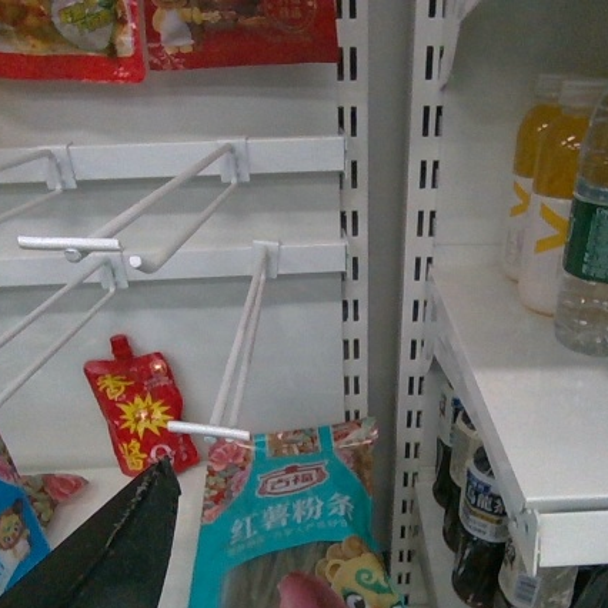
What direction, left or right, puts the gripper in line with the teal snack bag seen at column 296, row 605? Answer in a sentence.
The lateral correction needed for the teal snack bag seen at column 296, row 605 is to the left.

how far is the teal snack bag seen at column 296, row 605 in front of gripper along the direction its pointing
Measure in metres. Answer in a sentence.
The axial distance from the jaws to the teal snack bag seen at column 296, row 605 is 0.222 meters.

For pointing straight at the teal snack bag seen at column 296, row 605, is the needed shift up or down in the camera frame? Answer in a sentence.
In the camera picture, the jaws need to travel toward the teal snack bag seen at column 296, row 605 by going down.

